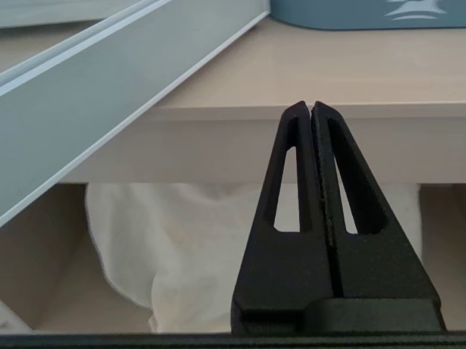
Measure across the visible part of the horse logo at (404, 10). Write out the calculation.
Physical size: about 4.9 cm
Opposite edges: (386, 14), (437, 4)
Apparent size = sqrt((437 - 386)^2 + (14 - 4)^2) = 52 px
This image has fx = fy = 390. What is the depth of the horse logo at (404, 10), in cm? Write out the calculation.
Distance = focal length * physical size / apparent size = 390 * 4.9 / 52 = 36.8 cm
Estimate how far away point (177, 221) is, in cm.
58.3
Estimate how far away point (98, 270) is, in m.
0.753
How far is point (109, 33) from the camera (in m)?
0.230
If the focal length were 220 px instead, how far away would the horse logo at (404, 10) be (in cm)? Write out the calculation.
Distance = focal length * physical size / apparent size = 220 * 4.9 / 52 = 20.7 cm
